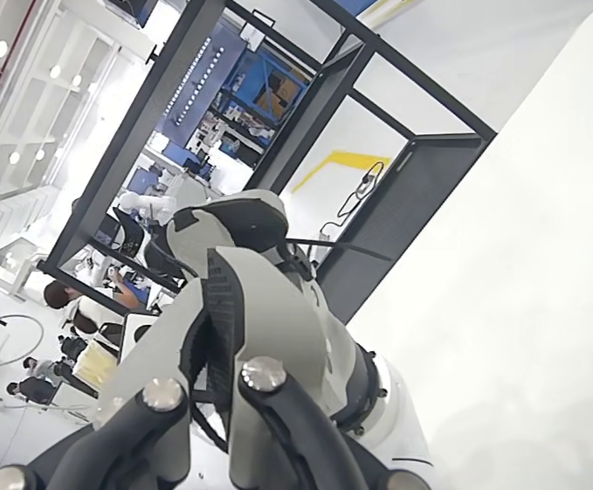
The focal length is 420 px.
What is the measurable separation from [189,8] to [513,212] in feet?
2.163

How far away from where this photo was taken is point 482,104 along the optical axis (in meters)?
1.854

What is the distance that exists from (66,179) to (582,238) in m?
5.430

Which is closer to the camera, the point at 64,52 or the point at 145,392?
the point at 145,392

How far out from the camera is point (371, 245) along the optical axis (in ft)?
3.688

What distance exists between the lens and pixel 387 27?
3.501m

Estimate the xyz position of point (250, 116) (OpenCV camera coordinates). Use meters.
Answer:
(-0.440, -1.189, 3.951)

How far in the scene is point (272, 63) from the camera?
384.1cm

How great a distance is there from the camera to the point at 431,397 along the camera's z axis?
17.70 inches

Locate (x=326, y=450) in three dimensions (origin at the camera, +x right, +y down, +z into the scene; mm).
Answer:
(5, 34, 71)

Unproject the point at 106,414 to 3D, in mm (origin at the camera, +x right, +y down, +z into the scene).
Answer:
(-36, 32, 74)

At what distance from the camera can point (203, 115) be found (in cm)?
385.9

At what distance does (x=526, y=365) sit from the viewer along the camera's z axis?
38.4 cm

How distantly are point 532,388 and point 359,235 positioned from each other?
86.2 cm

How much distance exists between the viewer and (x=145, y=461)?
0.072m

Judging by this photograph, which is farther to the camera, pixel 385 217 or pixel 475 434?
pixel 385 217

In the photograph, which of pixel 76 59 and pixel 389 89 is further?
pixel 76 59

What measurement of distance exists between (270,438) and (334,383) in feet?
0.450

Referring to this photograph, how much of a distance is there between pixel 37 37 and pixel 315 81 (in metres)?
3.862

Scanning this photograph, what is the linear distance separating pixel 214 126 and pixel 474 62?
2460mm

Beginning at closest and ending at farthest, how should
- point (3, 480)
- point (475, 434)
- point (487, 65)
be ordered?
point (3, 480) → point (475, 434) → point (487, 65)

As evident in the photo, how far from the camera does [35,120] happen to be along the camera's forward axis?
4.364 metres

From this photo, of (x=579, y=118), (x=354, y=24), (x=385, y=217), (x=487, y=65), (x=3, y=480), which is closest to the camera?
(x=3, y=480)
